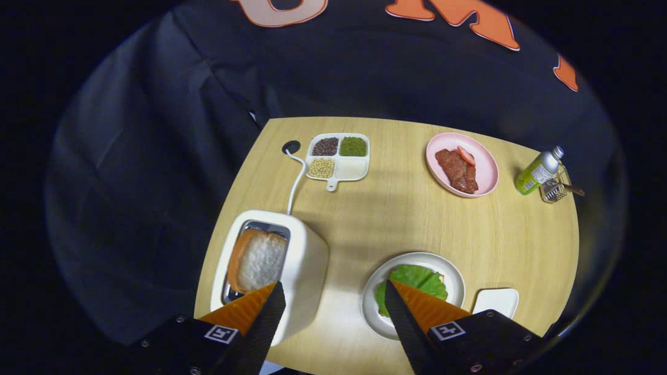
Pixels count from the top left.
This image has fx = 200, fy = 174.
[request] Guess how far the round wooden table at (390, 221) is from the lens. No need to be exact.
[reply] 41 centimeters
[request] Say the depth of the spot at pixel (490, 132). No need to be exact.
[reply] 53 centimeters
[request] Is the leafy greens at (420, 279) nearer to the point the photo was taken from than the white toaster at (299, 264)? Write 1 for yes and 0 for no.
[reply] 0
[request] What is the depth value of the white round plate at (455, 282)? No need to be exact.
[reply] 29 centimeters
